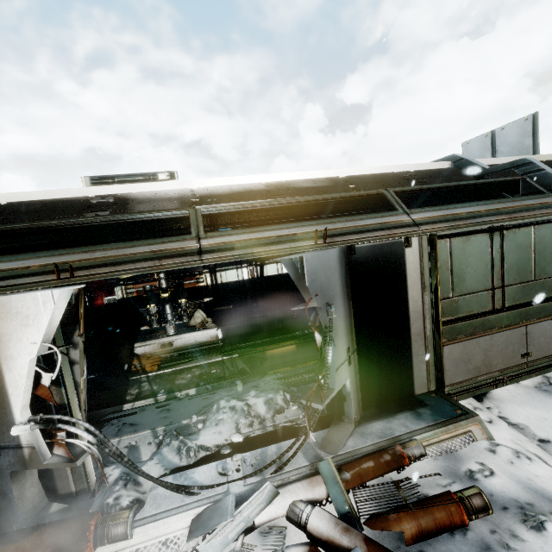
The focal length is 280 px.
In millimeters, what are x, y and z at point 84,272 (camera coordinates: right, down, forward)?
(-2470, -50, 3553)

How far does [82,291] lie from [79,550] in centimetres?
277

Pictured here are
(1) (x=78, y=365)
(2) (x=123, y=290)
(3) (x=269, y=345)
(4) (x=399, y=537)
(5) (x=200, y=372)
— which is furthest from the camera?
(2) (x=123, y=290)

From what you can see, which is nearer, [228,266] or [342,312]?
[342,312]

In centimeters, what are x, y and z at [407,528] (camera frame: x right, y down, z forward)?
(129, 248, 271)

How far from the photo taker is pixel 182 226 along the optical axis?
866 centimetres

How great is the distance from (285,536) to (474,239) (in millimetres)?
4838

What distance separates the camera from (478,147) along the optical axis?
47.0 ft

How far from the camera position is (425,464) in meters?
3.61

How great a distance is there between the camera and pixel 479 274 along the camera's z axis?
4.61 meters

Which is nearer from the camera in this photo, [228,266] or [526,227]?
[526,227]

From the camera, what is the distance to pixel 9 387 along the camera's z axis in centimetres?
284

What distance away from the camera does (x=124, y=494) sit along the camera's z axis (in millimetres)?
3260

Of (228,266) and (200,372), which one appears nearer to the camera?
(200,372)

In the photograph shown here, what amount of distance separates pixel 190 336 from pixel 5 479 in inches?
272

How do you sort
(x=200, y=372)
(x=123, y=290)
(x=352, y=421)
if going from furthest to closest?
(x=123, y=290)
(x=200, y=372)
(x=352, y=421)

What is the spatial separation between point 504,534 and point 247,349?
692 centimetres

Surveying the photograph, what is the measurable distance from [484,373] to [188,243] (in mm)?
5445

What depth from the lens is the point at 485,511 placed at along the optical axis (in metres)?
2.78

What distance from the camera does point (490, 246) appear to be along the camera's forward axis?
4.60m

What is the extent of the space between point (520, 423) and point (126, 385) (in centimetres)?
849

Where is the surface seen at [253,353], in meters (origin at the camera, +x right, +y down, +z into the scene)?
(-0.71, 2.40, 8.58)

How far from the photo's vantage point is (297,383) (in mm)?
6402
